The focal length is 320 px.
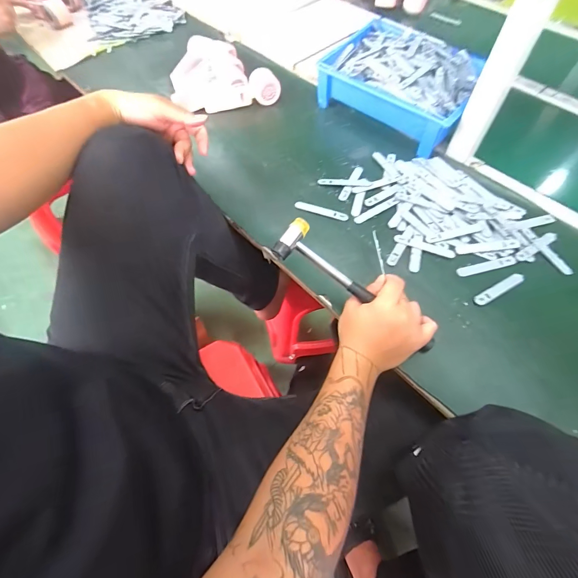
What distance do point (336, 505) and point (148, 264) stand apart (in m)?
0.37

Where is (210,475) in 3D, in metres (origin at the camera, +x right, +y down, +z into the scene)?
(-0.090, 0.212, 0.363)

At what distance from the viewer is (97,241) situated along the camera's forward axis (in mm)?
417

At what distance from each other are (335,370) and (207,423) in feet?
0.60

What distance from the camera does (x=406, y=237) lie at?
52.6cm

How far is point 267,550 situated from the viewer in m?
0.26

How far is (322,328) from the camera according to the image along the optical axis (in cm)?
122.0

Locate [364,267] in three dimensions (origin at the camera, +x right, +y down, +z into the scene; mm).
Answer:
(122, -35, 516)

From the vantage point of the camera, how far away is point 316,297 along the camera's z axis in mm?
482

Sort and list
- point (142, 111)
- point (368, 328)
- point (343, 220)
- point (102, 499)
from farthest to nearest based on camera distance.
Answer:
point (343, 220) → point (142, 111) → point (368, 328) → point (102, 499)

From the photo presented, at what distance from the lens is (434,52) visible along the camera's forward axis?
24.94 inches

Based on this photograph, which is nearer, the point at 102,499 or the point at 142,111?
the point at 102,499

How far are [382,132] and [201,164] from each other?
1.220 feet

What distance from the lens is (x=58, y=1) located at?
3.133 feet

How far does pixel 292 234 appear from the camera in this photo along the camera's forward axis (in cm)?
42.2

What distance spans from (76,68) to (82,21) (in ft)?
0.84

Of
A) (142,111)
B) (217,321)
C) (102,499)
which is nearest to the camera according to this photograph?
(102,499)

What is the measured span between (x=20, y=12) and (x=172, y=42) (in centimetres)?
47.7

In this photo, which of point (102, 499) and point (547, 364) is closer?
point (102, 499)

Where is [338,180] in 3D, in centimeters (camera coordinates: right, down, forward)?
(9.3, -20.3, 59.4)

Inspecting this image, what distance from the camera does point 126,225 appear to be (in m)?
0.42

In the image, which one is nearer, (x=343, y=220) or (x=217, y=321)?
(x=343, y=220)

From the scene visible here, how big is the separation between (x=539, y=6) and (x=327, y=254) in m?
0.43
